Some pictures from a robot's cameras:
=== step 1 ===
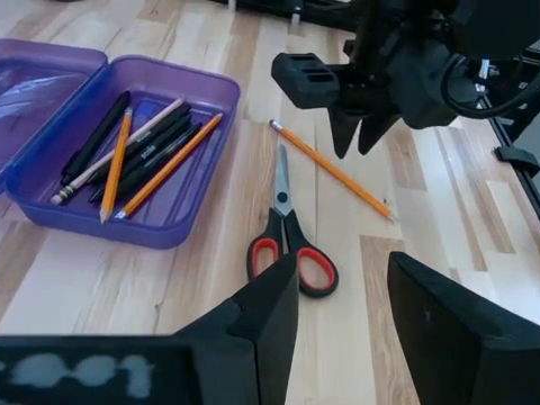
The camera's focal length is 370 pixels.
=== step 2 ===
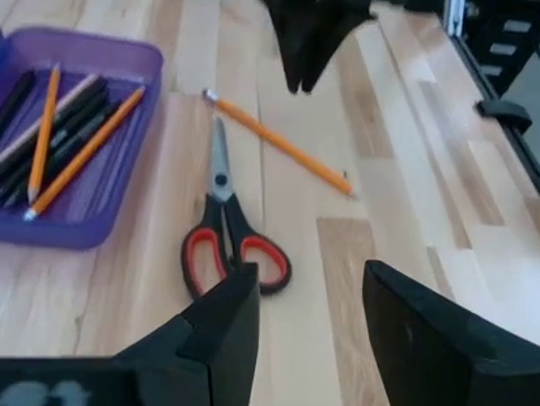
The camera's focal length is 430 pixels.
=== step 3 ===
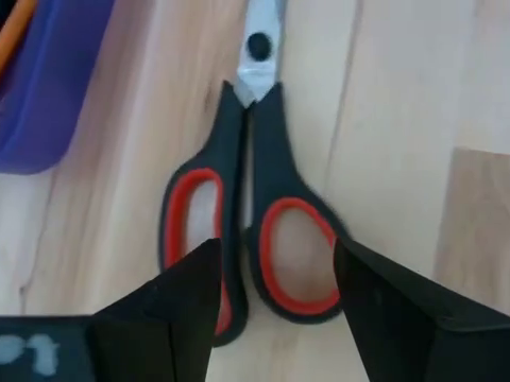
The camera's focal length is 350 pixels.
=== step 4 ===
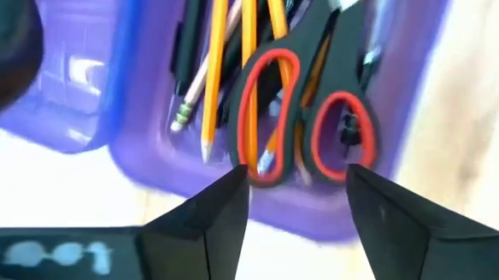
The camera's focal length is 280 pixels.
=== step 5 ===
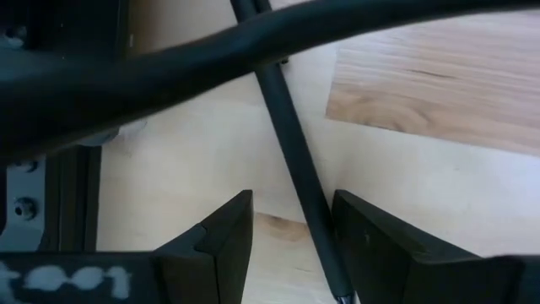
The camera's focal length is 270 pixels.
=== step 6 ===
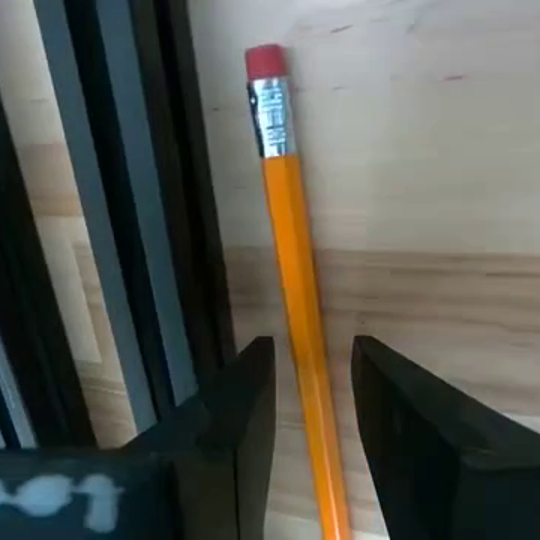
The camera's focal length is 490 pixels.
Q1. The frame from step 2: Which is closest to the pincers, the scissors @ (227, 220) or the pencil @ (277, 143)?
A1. The scissors.

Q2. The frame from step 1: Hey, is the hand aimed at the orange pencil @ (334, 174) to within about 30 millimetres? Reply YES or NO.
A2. NO.

